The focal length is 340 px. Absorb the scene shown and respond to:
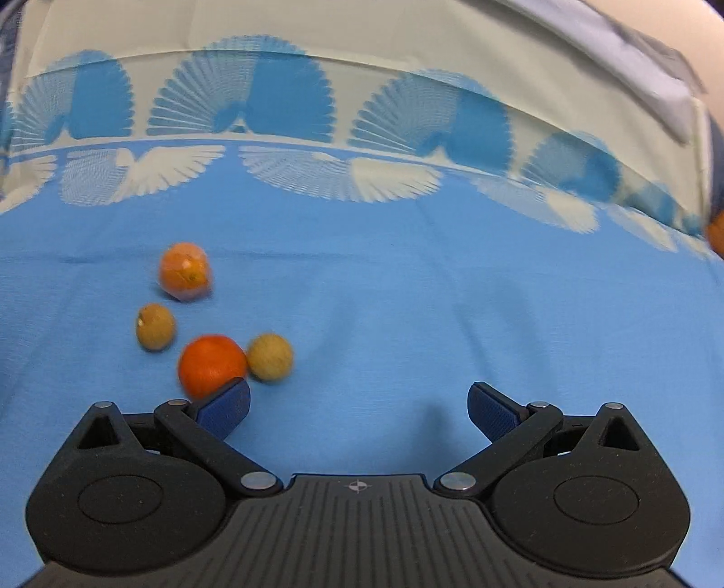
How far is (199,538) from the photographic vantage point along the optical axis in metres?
0.04

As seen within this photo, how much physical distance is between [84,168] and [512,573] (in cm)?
58.1

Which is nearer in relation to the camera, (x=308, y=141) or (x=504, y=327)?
(x=504, y=327)

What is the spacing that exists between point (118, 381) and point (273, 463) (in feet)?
0.34

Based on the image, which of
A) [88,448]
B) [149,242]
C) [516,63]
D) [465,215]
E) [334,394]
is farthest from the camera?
[516,63]

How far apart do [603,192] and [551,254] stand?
40.4 cm

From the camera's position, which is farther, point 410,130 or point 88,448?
point 410,130

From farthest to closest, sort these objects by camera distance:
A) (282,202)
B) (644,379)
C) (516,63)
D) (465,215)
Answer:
(516,63)
(465,215)
(282,202)
(644,379)

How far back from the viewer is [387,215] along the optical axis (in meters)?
0.33

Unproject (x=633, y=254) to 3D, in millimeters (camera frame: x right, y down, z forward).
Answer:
(412, -74, 383)

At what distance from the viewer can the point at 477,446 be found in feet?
0.51

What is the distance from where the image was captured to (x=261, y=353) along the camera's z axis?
0.532 feet

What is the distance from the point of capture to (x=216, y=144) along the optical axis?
40.7 centimetres

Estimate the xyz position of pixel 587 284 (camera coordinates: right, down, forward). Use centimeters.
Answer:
(23.7, -2.0, 29.5)

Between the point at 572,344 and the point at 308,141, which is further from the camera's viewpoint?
the point at 308,141

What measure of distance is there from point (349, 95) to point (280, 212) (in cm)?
24.2

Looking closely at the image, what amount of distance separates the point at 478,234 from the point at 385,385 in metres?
0.22

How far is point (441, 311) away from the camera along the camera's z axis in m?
0.23

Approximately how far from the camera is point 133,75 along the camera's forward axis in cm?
32.2

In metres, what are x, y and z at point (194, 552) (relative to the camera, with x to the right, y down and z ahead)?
(-0.025, 0.037, 0.035)

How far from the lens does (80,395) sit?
0.447ft

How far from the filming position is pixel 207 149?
1.309ft

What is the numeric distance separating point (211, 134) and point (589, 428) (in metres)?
0.51
